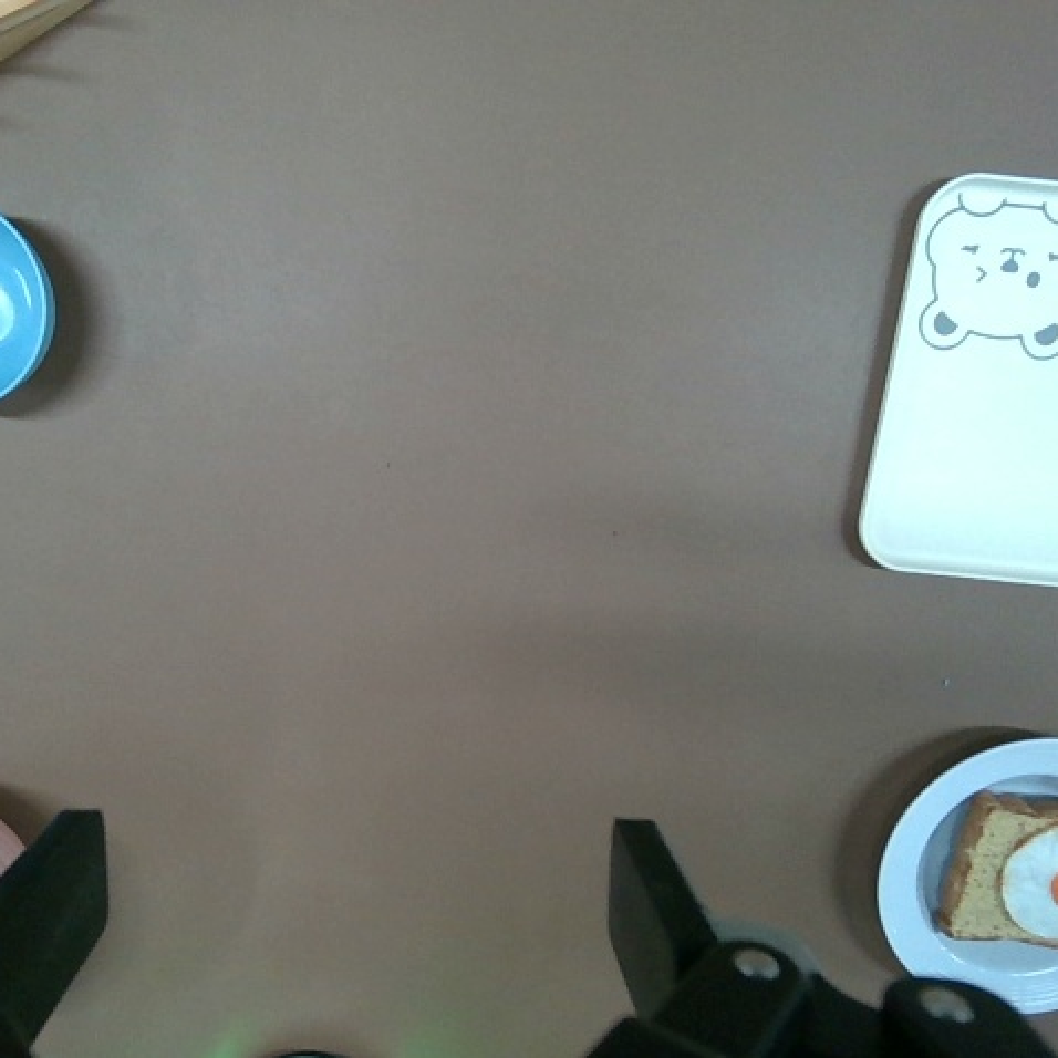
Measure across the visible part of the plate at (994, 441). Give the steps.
Real span ≈ 27.1 cm
Edge pixels: (984, 579), (1021, 178)
Span in pixels = sqrt((1021 - 984)^2 + (579 - 178)^2) = 403 px
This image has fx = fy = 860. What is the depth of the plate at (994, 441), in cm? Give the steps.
Depth = focal length * real span / span in pixels = 860 * 27.1 / 403 = 57.8 cm
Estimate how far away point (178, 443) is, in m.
0.60
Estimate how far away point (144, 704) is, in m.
0.64
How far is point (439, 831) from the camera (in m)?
0.65
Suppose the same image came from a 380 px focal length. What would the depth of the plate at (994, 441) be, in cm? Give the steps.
Depth = focal length * real span / span in pixels = 380 * 27.1 / 403 = 25.6 cm
